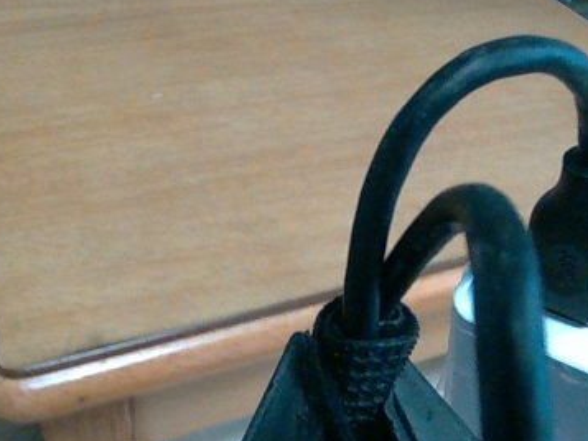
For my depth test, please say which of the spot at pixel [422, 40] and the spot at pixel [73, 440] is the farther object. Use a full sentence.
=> Depth comparison of the spot at pixel [422, 40] and the spot at pixel [73, 440]: the farther is the spot at pixel [422, 40].
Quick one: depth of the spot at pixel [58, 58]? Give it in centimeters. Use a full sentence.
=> The distance between the lens and the spot at pixel [58, 58] is 40.2 centimetres.
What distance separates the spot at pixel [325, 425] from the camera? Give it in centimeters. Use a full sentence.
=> The z-distance from the camera to the spot at pixel [325, 425] is 7.7 centimetres.
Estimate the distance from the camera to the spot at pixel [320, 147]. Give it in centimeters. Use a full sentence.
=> In this image, the depth of the spot at pixel [320, 147] is roughly 36.8 centimetres.
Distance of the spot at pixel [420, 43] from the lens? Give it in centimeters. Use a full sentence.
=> Looking through the camera, the spot at pixel [420, 43] is about 48.6 centimetres away.
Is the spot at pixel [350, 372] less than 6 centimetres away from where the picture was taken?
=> No.
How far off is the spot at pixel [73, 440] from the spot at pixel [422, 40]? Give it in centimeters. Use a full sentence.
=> From the spot at pixel [422, 40] to the spot at pixel [73, 440] it is 36.3 centimetres.
